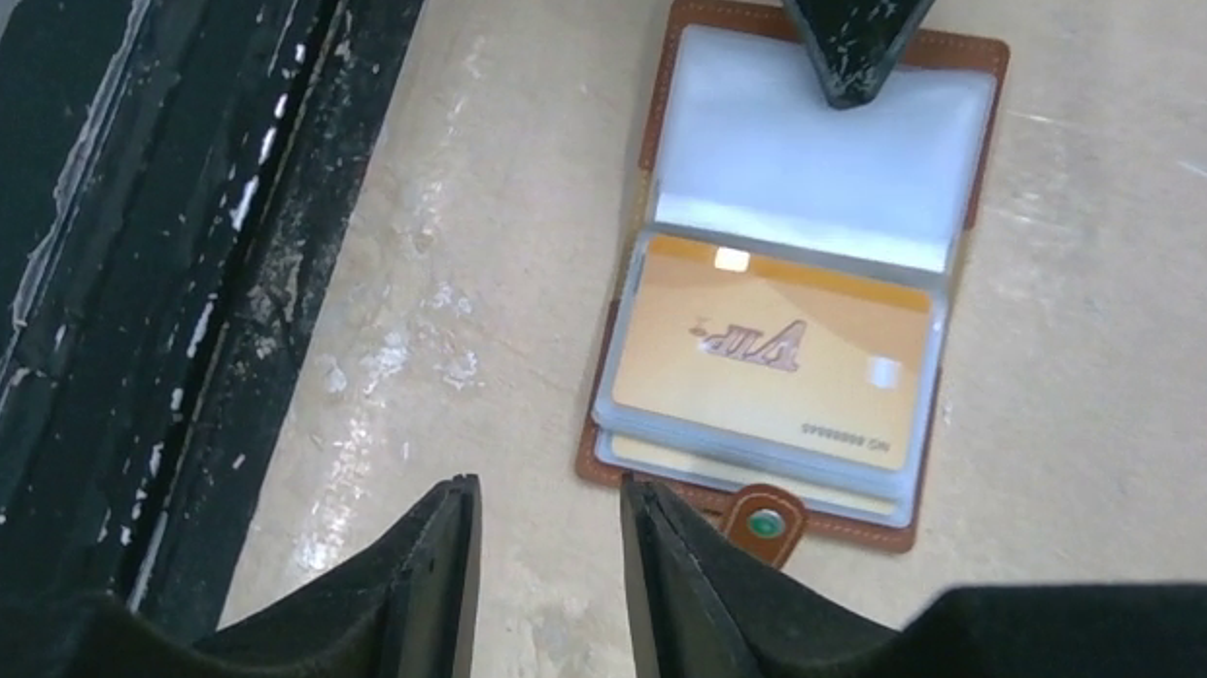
Q: What is the direct line distance between the gold card at 774,346 and the leather cover at 939,51, in inches? No need to be exact.
A: 4 inches.
Q: Am I right that the gold card at 774,346 is wider than 1.1 inches? (yes/no)
A: Yes.
Q: Could you estimate how far the leather cover at 939,51 is from the camera, in inches? No need to be exact.
A: 10 inches.
